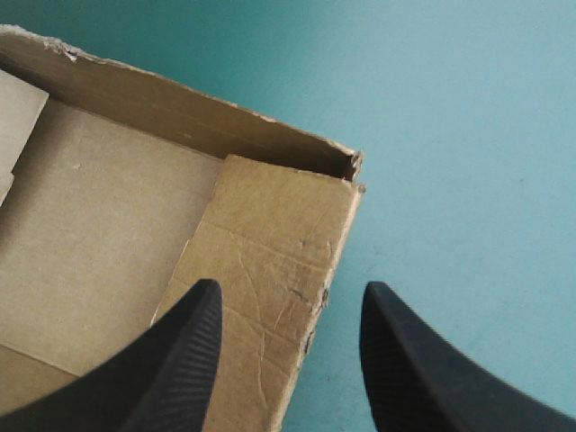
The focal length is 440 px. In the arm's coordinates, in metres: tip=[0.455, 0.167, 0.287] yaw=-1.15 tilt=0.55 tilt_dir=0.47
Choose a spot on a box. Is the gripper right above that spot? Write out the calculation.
Box: at (147, 186)
Going straight down, the gripper lands at: (293, 298)
Gap right in the image ≈ -0.108 m
Gap up in the image ≈ 0.074 m
Image right, in the arm's axes = (cos(yaw), sin(yaw)) = (cos(-1.15), sin(-1.15)) = (0.408, -0.913)
Image up, in the arm's axes = (-sin(yaw), cos(yaw)) = (0.913, 0.408)
Move = gap right × image right + gap up × image up = -0.108 × (0.408, -0.913) + 0.074 × (0.913, 0.408) = (0.023, 0.129) m
Goal = tip + move = (0.455, 0.167) + (0.023, 0.129) = (0.478, 0.296) m
Length of the move = √(0.023² + 0.129²) = 0.131 m
Lined up (within 0.02 m)? 0.131 ≥ 0.02, so no
